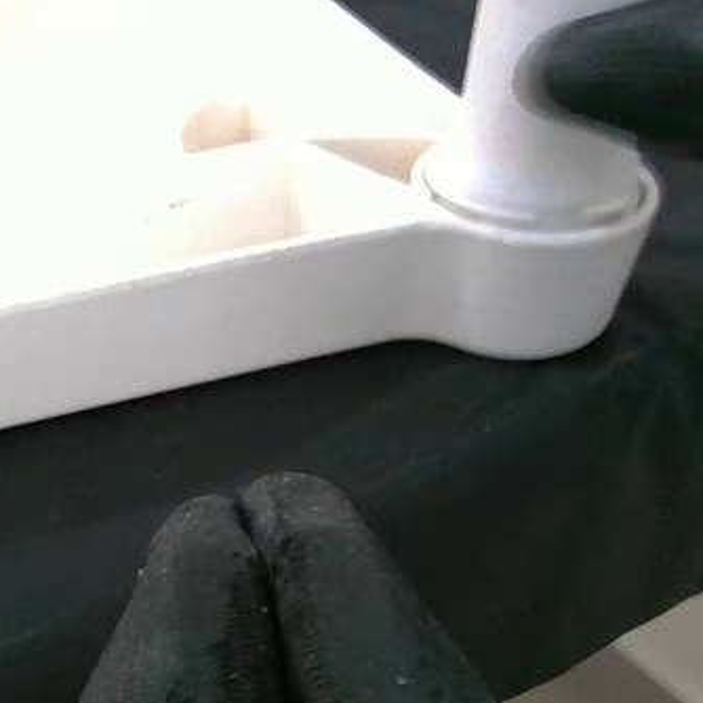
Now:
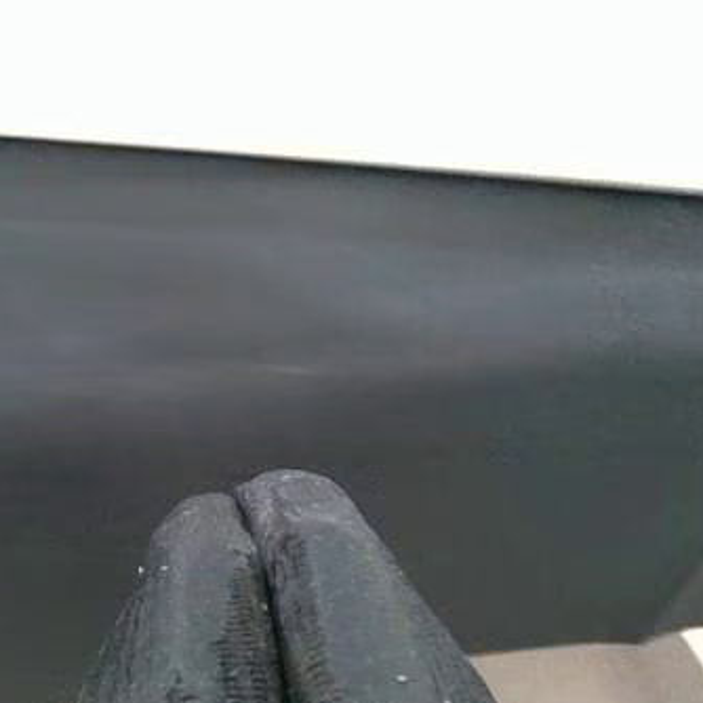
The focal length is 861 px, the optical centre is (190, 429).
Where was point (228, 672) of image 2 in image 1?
on the gripper
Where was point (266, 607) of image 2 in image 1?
on the gripper
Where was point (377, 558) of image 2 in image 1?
on the gripper
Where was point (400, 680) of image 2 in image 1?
on the gripper
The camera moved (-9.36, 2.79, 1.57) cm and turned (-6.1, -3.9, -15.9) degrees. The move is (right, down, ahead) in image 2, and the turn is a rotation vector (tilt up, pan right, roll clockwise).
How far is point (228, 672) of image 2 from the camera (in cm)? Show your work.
Same point in image 1: it moves with the camera, so can't triangulate
Depth ≈ 6.3 cm
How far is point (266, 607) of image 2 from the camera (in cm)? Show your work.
Same point in image 1: it moves with the camera, so can't triangulate
Depth ≈ 7.3 cm
